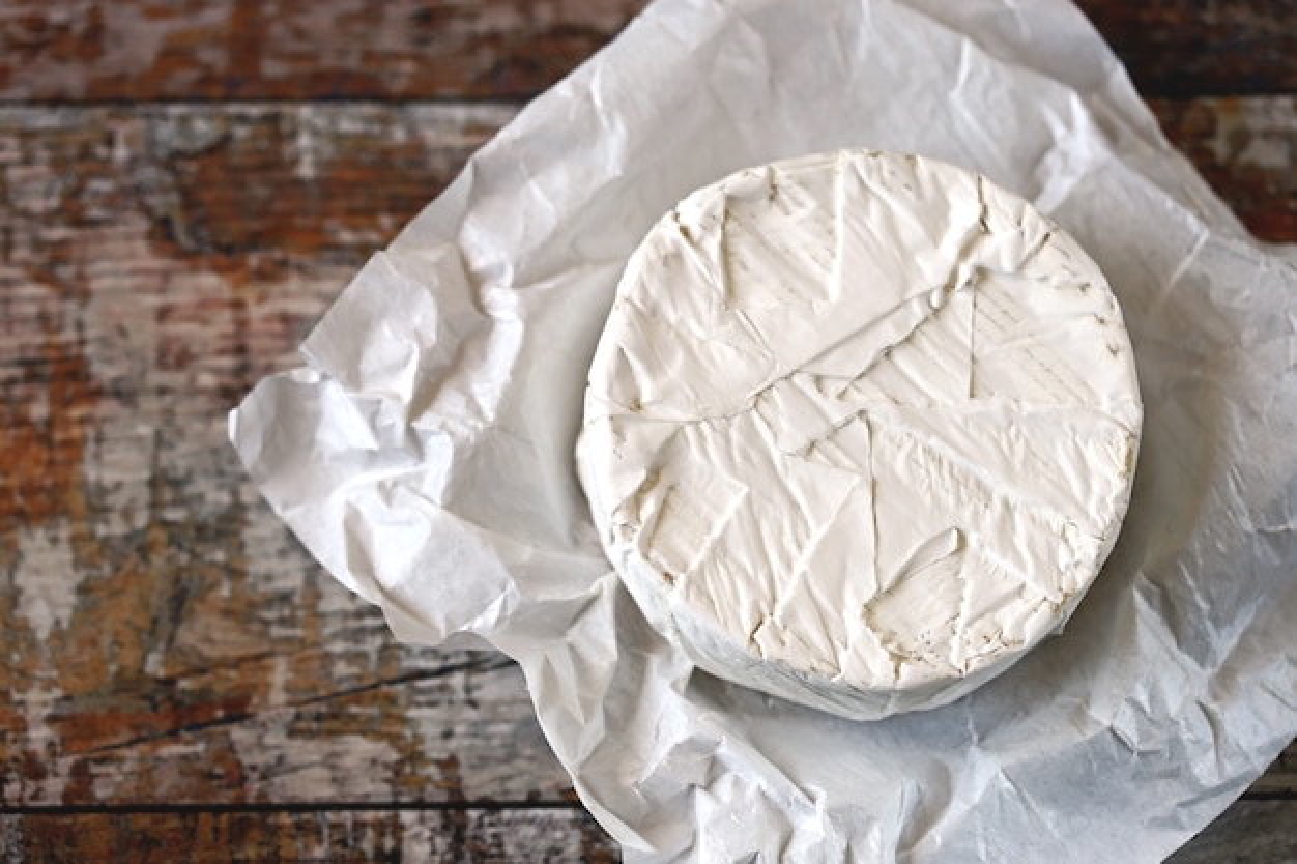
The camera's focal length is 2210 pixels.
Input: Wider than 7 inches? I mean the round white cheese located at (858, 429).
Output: no
